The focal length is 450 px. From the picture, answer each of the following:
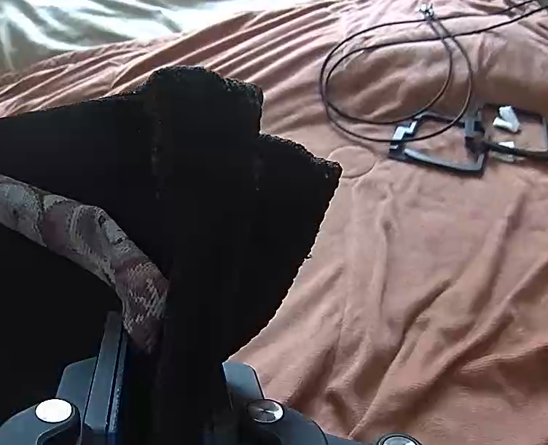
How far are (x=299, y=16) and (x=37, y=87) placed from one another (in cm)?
43.3

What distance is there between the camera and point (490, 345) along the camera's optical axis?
0.280 meters

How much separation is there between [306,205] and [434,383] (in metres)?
0.230

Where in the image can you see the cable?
(396,71)

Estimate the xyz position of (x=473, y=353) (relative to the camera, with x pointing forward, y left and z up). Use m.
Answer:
(0.279, -0.137, -0.084)

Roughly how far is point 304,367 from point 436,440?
10.0 centimetres

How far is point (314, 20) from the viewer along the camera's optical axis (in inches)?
23.42

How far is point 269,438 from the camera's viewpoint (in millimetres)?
76

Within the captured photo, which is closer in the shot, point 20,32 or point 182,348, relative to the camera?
point 182,348

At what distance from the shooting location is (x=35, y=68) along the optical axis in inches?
28.45

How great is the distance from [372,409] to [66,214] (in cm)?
22.5

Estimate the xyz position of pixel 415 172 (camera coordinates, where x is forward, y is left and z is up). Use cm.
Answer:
(40.8, -13.1, 4.4)

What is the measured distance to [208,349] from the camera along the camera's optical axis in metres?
0.088

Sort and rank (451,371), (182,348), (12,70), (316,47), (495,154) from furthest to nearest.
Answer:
(12,70) > (316,47) > (495,154) > (451,371) > (182,348)

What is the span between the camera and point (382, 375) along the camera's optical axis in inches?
10.97

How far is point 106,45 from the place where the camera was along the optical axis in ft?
2.299

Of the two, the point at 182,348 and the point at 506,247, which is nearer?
the point at 182,348

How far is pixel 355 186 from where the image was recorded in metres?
0.407
